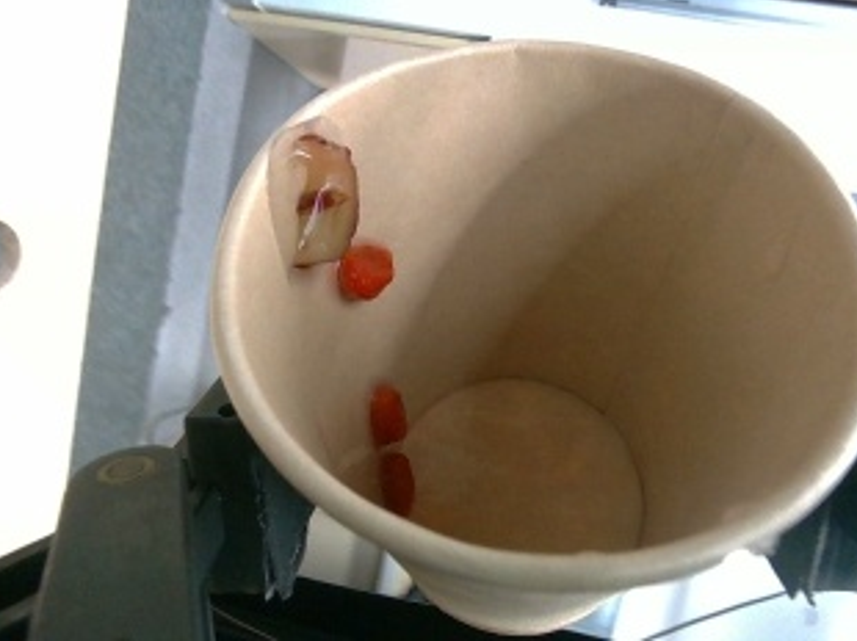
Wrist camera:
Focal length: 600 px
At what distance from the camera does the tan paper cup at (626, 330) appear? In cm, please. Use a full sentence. From the viewpoint of this photo, the tan paper cup at (626, 330) is 14.0 centimeters away.
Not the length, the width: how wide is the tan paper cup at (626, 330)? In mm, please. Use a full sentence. For the tan paper cup at (626, 330), the width is 73 millimeters.
